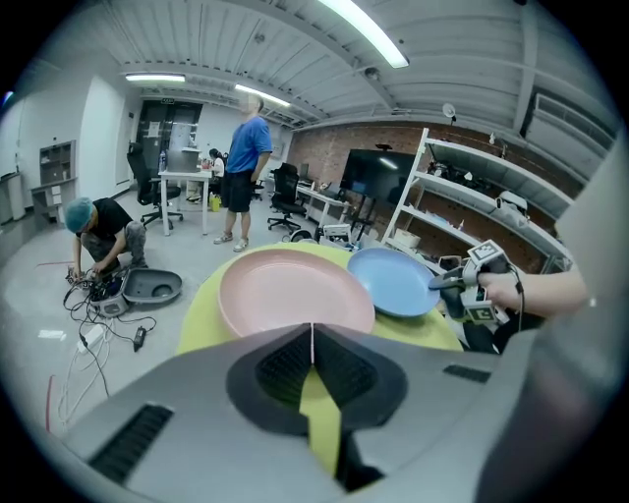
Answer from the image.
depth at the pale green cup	can't see any pale green cup
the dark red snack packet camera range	not in the image
the spot at [246, 149] z-depth	1.2m
the pink plate depth (from camera)	0.3m
